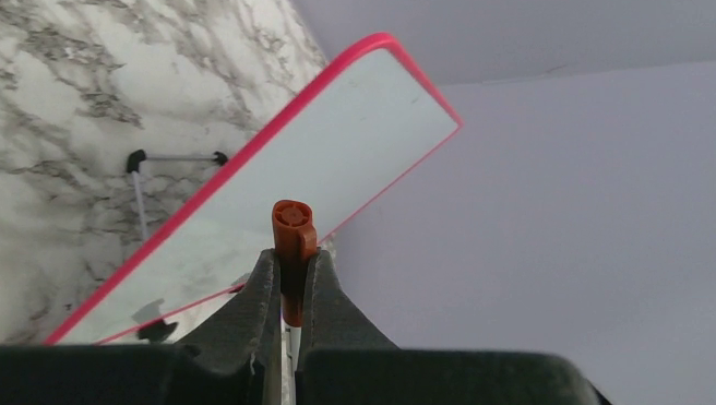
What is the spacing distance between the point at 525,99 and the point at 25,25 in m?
0.837

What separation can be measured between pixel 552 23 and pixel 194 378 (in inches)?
34.18

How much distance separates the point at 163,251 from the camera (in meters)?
0.250

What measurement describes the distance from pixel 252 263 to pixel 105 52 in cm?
23.0

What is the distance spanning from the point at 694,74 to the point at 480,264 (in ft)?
1.613

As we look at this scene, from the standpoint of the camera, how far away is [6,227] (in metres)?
0.294

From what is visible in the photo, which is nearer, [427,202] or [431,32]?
[431,32]

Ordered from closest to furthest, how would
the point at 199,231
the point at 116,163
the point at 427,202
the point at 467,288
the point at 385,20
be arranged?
the point at 199,231
the point at 116,163
the point at 385,20
the point at 467,288
the point at 427,202

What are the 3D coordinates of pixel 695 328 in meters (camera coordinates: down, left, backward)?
(0.191, -0.511, -0.755)

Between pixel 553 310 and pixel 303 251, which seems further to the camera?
pixel 553 310

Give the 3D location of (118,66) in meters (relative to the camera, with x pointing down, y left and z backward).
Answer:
(-0.118, 0.207, -0.391)

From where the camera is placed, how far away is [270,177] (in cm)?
26.4

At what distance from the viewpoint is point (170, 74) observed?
1.496ft

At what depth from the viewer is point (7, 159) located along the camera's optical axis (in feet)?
0.969

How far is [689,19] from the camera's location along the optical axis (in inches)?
29.79

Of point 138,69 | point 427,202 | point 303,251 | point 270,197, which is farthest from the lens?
point 427,202

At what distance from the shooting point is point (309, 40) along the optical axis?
0.813 metres

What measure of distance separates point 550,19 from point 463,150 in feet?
0.900

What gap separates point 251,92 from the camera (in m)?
0.612

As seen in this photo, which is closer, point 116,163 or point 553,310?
point 116,163

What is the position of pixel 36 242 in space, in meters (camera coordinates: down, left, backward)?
(0.029, 0.228, -0.316)

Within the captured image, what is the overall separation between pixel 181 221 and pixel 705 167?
87.8cm

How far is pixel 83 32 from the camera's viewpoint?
0.356m
